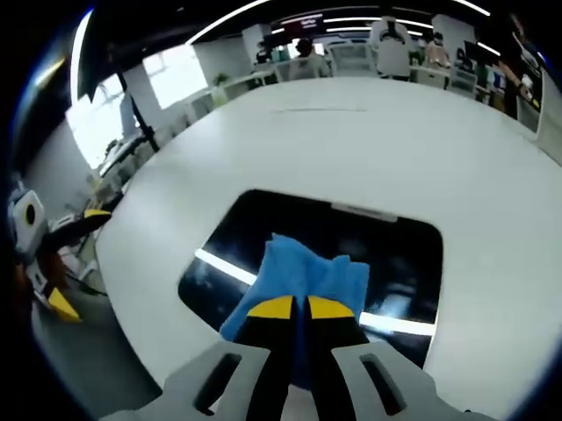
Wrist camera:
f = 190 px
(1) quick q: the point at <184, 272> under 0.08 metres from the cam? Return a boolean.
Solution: False
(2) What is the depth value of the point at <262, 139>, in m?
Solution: 0.343 metres
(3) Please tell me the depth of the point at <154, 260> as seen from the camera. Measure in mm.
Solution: 193 millimetres
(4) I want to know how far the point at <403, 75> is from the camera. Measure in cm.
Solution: 158.5 centimetres
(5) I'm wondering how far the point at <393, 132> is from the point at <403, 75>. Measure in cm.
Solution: 250.1 centimetres
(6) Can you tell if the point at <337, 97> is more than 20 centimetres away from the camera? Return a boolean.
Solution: True
